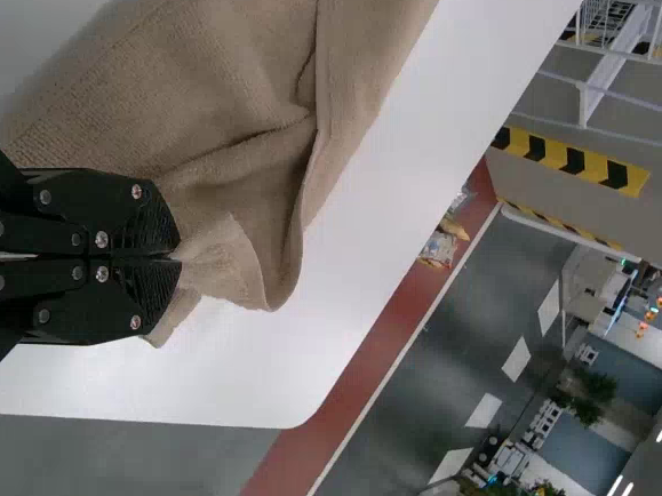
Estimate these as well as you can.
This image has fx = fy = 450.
Taking depth into account, what's the distance between the point at 408,327 and the point at 252,114? Roughly is fine. Don't use digits.
=> two hundred seventy-five centimetres
Find the distance between the point at 274,55 and the camera. Roughly is fine. Don't use digits.
=> twenty-seven centimetres
From this vantage point, how far off is the point at 210,173? Roughly is fine. Don't use digits.
=> twenty-seven centimetres
